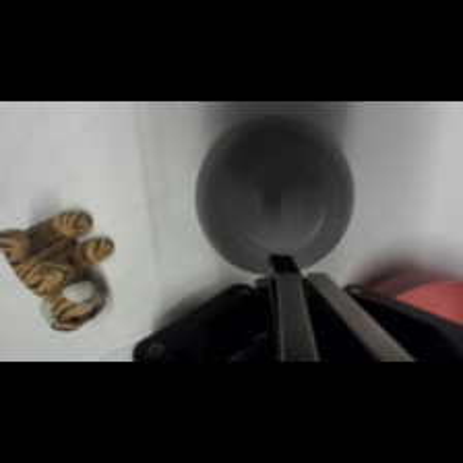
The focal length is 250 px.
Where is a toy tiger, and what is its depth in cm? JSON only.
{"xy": [48, 257], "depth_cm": 27.0}
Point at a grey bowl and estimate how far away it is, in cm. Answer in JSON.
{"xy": [267, 184], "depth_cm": 22.0}
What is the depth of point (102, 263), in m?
0.316
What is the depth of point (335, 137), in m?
0.265
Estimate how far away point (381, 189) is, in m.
0.278
